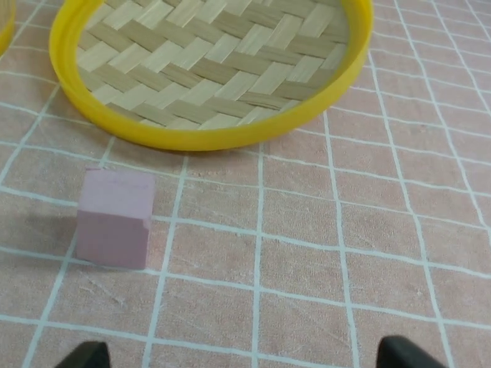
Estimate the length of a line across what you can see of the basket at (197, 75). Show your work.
Physical size ≈ 20.0 cm
Opposite edges: (57, 75), (357, 75)
Apparent size = 357 - 57 = 300 px
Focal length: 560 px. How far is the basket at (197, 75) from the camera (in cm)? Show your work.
Distance = focal length * physical size / apparent size = 560 * 20.0 / 300 = 37.3 cm
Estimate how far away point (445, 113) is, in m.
0.46
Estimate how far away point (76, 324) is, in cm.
25.8
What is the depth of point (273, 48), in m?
0.40
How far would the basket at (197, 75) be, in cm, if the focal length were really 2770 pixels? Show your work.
Distance = focal length * physical size / apparent size = 2770 * 20.0 / 300 = 184.7 cm
